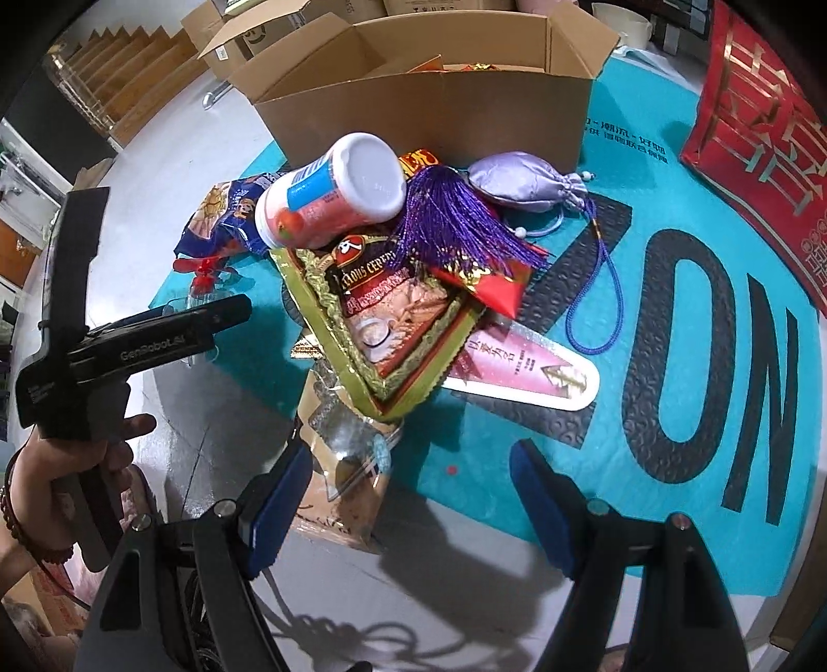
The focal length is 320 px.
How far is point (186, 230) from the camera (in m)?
0.19
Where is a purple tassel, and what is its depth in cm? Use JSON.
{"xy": [455, 223], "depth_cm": 14.2}
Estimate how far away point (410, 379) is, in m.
0.13
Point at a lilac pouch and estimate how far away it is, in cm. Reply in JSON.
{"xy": [527, 181], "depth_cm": 14.8}
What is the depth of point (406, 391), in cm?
12.7
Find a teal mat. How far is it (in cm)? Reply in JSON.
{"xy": [646, 259], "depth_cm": 15.6}
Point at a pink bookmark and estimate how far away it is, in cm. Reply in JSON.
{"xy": [522, 367], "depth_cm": 14.6}
